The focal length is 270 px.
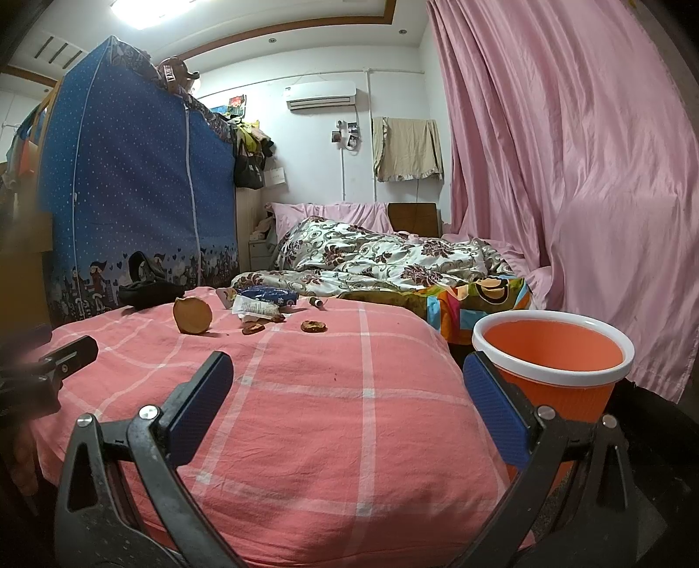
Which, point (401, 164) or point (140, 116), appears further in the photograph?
point (401, 164)

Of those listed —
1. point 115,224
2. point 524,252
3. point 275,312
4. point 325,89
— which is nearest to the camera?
point 275,312

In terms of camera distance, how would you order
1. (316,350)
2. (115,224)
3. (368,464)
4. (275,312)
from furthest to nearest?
(115,224) → (275,312) → (316,350) → (368,464)

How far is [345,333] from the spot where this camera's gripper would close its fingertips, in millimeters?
186

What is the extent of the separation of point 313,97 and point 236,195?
1.483 metres

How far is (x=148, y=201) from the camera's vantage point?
966mm

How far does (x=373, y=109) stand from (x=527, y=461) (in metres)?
3.312

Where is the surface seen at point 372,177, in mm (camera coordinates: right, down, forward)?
(319, -1097, 2774)

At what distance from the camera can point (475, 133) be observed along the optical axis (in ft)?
4.779

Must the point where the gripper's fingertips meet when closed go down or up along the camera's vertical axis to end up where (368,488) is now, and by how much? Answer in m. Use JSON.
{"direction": "down", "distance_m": 0.094}

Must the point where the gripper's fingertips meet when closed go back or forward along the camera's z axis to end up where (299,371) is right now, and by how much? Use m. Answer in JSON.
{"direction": "forward", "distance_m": 0.104}

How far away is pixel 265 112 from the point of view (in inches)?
106.41

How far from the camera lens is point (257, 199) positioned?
8.686ft

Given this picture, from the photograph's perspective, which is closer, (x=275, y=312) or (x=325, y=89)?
(x=275, y=312)

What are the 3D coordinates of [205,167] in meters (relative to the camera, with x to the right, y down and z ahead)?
(-0.922, -0.738, 1.518)

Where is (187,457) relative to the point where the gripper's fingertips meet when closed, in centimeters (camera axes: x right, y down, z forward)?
(-4.9, 1.9, -7.1)

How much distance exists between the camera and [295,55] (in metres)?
2.579

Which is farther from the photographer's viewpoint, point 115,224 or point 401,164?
point 401,164

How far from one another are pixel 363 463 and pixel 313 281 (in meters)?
0.908

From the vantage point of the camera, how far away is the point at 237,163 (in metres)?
2.018

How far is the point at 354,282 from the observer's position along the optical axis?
3.514ft

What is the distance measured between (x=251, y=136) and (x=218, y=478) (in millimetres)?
2759

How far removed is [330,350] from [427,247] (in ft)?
3.336

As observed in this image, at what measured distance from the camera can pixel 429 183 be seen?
8.956ft

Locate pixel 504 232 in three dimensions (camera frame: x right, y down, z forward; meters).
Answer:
(0.981, -0.277, 1.404)

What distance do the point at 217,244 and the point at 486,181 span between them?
185.1 cm

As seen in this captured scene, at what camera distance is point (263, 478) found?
0.430ft
